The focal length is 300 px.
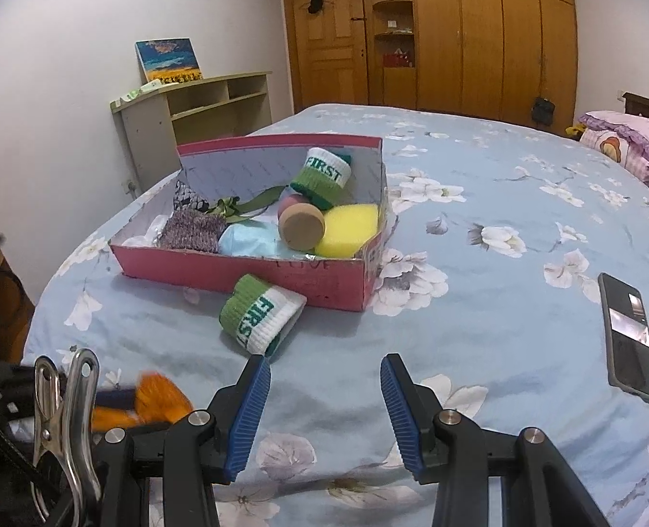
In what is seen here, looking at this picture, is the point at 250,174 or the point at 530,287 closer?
the point at 530,287

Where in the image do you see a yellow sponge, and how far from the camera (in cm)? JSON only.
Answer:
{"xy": [348, 225], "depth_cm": 27.1}

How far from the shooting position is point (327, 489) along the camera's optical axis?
12.6 cm

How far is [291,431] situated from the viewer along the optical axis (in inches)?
6.23

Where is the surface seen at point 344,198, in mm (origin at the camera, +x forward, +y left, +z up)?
(355, -24, 79)

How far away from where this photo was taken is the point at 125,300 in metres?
0.260

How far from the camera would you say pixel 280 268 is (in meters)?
0.215

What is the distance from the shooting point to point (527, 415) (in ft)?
0.460

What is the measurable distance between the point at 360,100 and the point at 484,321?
3.390m

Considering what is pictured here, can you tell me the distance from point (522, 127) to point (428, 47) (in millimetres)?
1626

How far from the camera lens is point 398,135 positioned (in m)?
0.686

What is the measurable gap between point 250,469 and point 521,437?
0.149m

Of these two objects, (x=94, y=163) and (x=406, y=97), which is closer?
(x=94, y=163)

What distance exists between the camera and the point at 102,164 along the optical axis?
45.91 inches

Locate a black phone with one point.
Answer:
(627, 338)

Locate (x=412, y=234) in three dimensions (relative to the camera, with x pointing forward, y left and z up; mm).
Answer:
(296, -91, 31)

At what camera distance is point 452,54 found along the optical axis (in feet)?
6.511

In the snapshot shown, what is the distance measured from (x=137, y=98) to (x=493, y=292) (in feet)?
5.238

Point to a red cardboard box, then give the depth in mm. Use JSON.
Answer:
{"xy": [206, 270], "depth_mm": 239}
